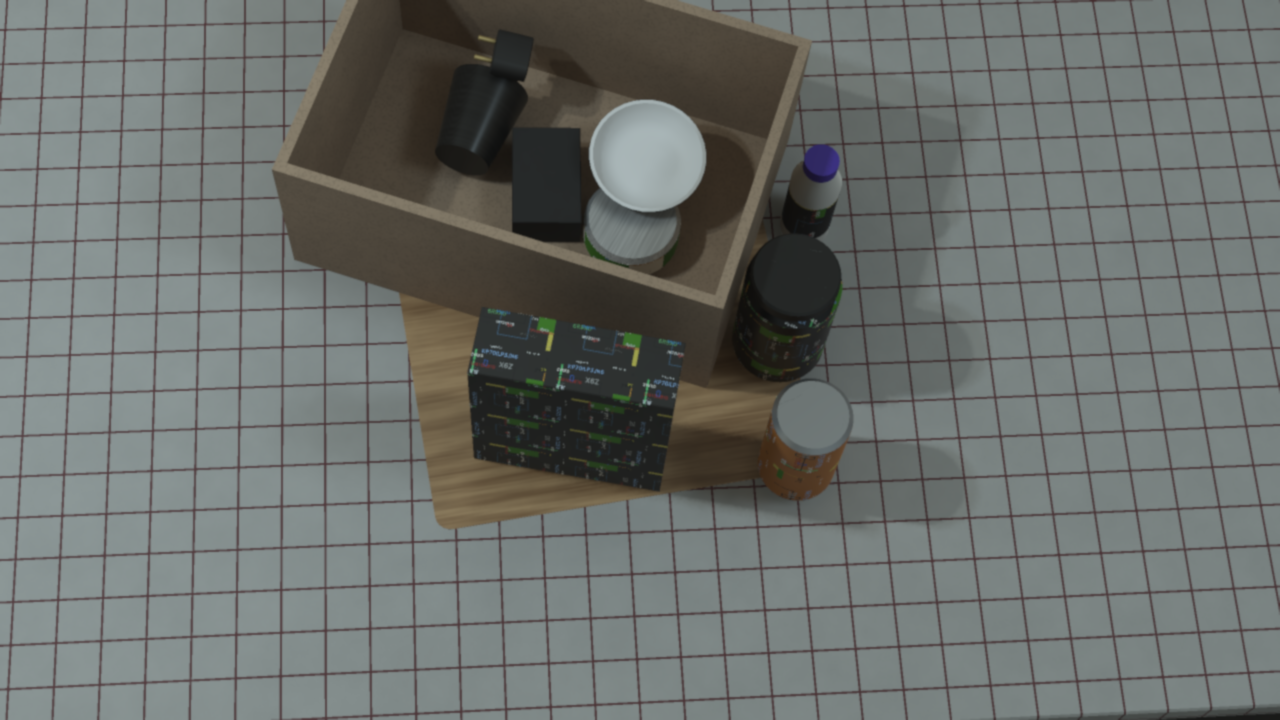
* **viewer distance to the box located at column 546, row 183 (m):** 1.81
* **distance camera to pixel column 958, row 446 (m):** 1.78
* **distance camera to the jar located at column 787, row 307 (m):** 1.66
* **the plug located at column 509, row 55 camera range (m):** 1.80
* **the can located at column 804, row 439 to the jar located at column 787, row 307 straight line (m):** 0.11
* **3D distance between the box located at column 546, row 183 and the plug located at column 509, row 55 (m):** 0.12
